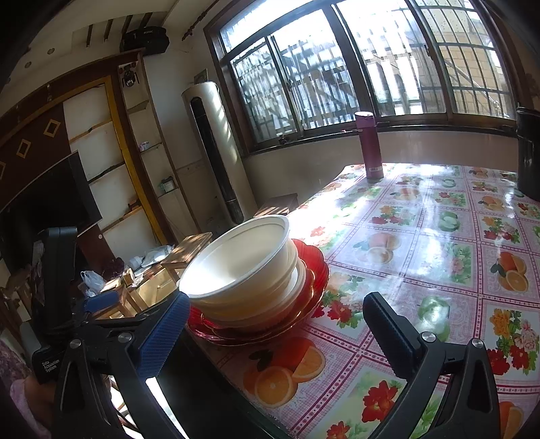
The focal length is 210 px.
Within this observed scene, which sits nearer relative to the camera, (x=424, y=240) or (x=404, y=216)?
(x=424, y=240)

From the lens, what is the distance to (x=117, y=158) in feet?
4.78

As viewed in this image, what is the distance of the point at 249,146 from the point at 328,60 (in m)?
1.23

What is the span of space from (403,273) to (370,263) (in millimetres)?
57

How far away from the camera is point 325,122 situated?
1.54 m

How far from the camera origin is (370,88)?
44.88 inches

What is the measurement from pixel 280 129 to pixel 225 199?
0.89 m

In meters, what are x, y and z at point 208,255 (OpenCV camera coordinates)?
(-0.096, 0.033, 0.287)

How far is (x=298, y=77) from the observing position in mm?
1431

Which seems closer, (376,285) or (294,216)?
(376,285)

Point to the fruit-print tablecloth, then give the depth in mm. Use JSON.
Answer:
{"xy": [439, 236], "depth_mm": 279}

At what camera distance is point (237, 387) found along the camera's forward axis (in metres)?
0.18

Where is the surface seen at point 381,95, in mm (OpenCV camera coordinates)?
(771, -998, 1120)

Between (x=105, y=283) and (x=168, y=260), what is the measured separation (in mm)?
829

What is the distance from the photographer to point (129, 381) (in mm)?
40

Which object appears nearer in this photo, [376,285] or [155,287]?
[376,285]

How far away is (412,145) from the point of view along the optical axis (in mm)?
1053

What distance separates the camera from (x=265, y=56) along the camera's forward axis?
1443mm
